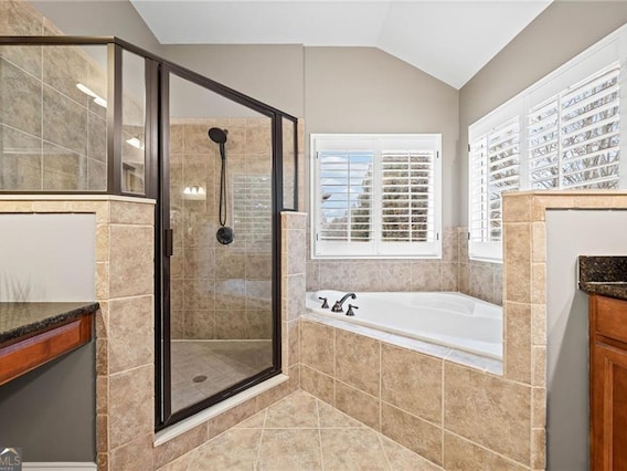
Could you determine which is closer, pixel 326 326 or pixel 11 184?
pixel 11 184

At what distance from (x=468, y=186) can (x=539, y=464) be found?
217 cm

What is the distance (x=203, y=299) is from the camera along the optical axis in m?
2.07

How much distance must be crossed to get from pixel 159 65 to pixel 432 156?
2.40 metres

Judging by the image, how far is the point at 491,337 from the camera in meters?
2.04

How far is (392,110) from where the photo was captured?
2.85 meters

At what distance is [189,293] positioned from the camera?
186 centimetres

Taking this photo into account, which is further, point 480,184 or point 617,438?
point 480,184

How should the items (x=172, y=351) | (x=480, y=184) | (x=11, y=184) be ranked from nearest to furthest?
(x=11, y=184), (x=172, y=351), (x=480, y=184)

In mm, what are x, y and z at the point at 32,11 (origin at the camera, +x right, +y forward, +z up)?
(-1409, 1398, 1120)

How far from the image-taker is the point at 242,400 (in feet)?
5.60

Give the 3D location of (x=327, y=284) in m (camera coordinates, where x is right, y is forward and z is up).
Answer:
(0.13, 2.82, -0.48)

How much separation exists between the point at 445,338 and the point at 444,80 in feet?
8.12

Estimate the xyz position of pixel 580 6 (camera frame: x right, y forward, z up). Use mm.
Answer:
(1538, 1717, 1325)

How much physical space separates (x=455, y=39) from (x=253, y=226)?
2.21m

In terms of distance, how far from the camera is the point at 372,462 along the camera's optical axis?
4.62ft

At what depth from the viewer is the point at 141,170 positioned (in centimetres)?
136

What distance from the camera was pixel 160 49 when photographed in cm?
271

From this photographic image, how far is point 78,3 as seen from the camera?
5.55 ft

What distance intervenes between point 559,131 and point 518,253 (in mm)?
1233

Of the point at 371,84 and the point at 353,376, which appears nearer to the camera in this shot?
the point at 353,376

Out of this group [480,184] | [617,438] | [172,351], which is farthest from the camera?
[480,184]

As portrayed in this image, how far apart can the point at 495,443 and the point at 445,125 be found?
102 inches
